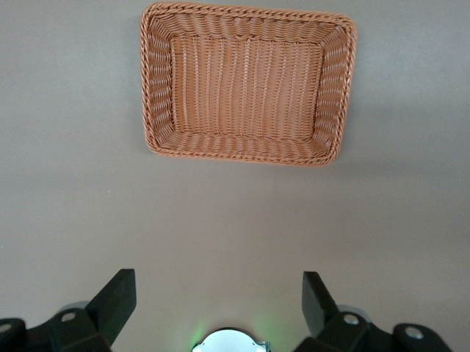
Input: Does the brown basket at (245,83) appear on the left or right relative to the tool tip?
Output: right
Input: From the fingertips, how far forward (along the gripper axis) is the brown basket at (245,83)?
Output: 37.9 cm
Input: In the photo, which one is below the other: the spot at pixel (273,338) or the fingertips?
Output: the spot at pixel (273,338)
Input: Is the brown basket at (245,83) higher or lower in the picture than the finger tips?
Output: higher
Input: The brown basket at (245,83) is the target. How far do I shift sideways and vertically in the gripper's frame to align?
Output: right 2.5 cm / up 20.5 cm
